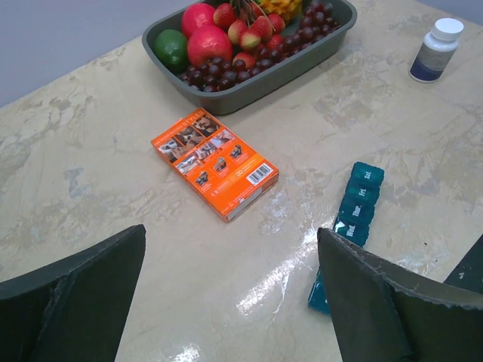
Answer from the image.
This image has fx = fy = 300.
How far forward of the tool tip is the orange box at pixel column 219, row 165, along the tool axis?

About 21.0 cm.

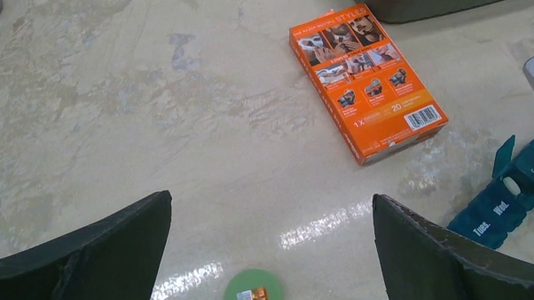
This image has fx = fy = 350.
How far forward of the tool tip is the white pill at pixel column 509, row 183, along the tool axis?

About 11.0 cm.

